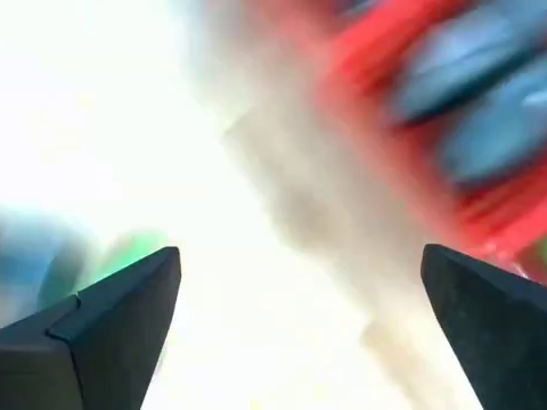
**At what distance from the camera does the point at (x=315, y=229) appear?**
23.6 centimetres

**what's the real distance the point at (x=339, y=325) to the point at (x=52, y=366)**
20.3 centimetres

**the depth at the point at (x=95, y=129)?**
26.6 centimetres

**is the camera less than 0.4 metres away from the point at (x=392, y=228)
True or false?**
True

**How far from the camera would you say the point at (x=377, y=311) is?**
23.1 centimetres

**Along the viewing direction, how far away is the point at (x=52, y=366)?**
5.4 centimetres

